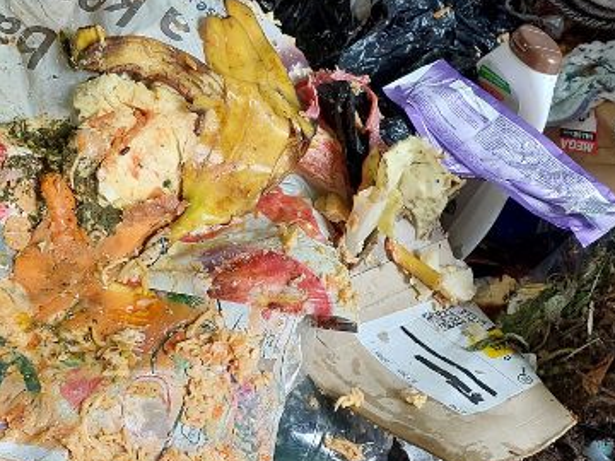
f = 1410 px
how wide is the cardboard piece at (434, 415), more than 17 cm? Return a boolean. false
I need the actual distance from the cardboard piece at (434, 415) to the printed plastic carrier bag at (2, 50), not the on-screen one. 29.4 cm
